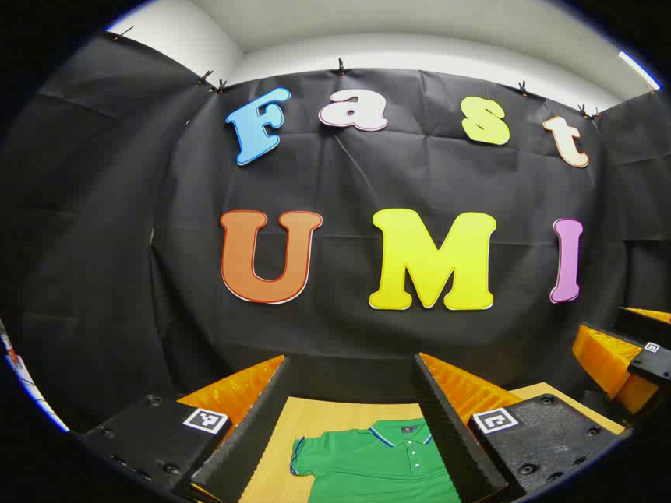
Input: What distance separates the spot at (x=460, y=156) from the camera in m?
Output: 0.636 m
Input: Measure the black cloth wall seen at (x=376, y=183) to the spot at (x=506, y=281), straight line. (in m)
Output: 0.483 m
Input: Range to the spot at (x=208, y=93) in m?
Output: 0.774 m
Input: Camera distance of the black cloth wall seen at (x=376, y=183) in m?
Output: 0.649 m
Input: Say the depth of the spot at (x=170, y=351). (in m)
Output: 0.607 m
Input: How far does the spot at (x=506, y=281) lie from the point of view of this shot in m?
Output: 0.568 m
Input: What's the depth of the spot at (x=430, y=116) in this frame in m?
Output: 0.678 m
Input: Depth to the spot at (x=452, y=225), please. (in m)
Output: 0.597 m
